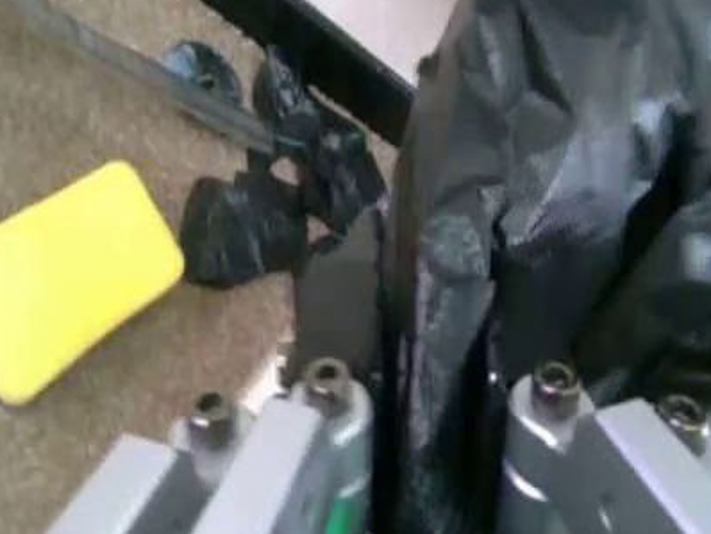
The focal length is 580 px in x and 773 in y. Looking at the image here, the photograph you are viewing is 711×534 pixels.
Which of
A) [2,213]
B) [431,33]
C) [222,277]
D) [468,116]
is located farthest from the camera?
[431,33]

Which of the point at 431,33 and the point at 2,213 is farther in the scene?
the point at 431,33

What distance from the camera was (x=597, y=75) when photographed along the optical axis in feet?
0.382

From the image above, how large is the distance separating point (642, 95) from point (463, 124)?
41 millimetres

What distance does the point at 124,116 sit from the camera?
15.47 inches

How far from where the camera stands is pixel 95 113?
382 mm

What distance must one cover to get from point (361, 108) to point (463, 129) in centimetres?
40.8

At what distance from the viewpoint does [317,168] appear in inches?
18.53

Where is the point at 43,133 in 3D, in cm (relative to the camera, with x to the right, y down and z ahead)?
(-19.4, -6.3, 36.0)

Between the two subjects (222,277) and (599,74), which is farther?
(222,277)

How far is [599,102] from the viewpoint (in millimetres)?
115

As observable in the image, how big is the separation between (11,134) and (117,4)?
0.364 ft

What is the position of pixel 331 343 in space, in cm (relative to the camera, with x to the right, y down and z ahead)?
(-0.4, 1.0, 9.8)

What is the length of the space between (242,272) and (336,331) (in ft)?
1.045

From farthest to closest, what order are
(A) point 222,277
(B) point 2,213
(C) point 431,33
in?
(C) point 431,33, (A) point 222,277, (B) point 2,213

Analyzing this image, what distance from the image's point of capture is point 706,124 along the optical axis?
12.2 cm

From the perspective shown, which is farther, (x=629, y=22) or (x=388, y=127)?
(x=388, y=127)

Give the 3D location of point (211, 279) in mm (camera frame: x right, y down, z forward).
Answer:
(-96, 6, 392)

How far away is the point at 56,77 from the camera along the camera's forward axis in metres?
0.373

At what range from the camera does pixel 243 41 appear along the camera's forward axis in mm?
467

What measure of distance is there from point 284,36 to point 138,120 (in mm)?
132

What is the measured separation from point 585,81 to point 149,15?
386 mm

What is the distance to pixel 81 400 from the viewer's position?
12.83 inches
